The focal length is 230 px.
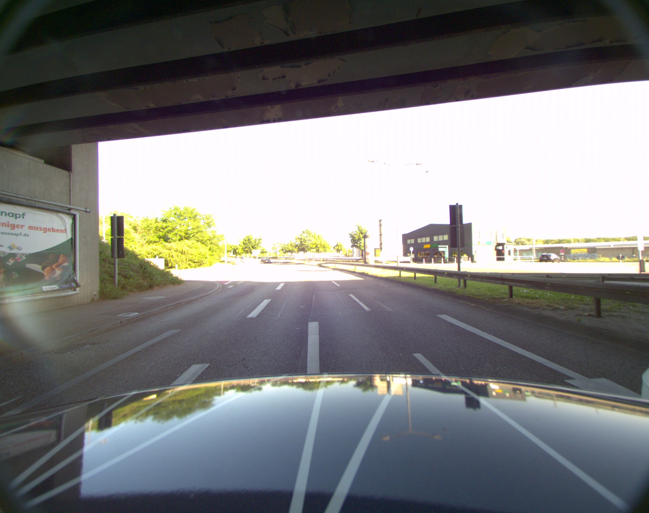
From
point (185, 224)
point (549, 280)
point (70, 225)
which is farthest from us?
point (185, 224)

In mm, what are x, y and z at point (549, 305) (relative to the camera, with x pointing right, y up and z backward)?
(6193, -1284, -6295)

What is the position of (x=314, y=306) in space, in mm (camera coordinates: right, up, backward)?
(-408, -1656, -8001)

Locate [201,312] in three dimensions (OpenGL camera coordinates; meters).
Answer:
(-4.24, -1.84, -7.77)

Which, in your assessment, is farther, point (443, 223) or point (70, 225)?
point (443, 223)

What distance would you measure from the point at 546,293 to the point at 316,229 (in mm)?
48080

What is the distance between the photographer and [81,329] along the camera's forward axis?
5.56 meters

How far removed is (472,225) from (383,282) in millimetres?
35773

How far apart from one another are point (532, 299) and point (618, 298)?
3542 mm

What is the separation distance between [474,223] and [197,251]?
173 ft

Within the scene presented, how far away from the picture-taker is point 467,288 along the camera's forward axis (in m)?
10.0

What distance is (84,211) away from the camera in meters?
8.00

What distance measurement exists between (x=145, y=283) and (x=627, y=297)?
55.7 feet

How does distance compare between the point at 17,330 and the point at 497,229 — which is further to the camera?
the point at 497,229

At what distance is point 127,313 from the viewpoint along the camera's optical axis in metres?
7.17

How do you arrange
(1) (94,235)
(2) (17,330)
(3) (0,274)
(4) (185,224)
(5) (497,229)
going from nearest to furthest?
(2) (17,330), (3) (0,274), (1) (94,235), (5) (497,229), (4) (185,224)

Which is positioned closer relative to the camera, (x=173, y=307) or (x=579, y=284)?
(x=173, y=307)

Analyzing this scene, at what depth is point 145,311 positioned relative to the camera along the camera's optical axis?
24.5 feet

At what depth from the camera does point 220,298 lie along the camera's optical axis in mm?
10926

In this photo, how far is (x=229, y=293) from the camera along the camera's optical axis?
41.2 ft

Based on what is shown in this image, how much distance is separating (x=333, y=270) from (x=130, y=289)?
21.9m

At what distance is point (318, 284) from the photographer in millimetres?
14695

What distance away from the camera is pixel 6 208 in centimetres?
598
